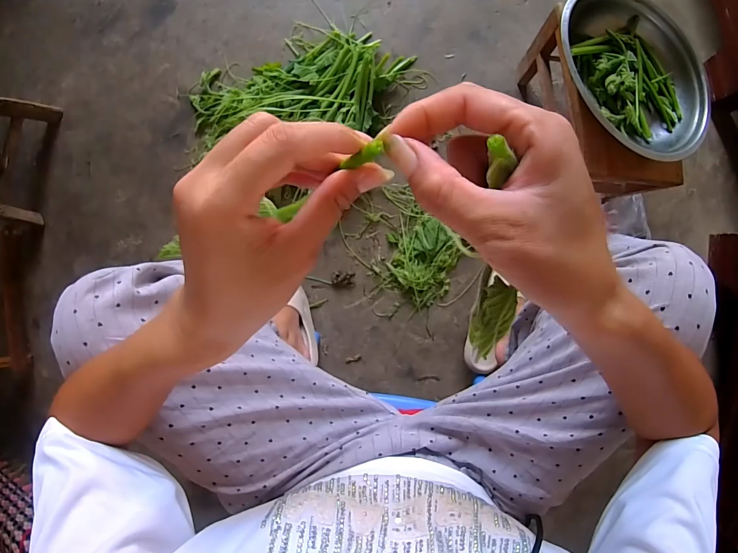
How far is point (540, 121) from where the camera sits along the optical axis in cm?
14.7

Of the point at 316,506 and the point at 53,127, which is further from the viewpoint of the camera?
the point at 53,127

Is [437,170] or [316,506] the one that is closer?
[437,170]

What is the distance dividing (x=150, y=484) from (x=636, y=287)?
1.399 ft

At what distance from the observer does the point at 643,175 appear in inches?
19.07

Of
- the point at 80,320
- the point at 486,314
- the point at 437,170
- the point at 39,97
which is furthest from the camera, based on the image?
the point at 39,97

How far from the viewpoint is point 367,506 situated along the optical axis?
0.915 feet

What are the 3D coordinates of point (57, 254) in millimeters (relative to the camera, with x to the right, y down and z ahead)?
(-813, -47, 849)

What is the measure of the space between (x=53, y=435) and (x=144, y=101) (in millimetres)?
825

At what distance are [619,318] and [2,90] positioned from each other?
1523 mm

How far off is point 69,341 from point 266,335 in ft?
0.744

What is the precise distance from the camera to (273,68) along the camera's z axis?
73.7 cm

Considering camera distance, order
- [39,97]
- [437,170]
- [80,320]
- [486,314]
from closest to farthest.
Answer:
[437,170]
[486,314]
[80,320]
[39,97]

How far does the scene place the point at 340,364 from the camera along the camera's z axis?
823mm

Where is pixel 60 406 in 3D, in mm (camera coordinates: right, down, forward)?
(-237, 109, 243)

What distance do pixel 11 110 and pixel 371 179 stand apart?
960mm

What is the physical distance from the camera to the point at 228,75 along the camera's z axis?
77.3cm

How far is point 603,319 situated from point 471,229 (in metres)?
0.077

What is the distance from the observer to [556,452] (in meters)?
0.354

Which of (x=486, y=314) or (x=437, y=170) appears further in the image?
(x=486, y=314)

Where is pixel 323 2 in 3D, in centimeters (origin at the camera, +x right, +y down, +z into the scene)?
(-8.0, -59.2, 73.8)

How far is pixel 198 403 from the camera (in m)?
0.357

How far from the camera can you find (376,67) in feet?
2.338
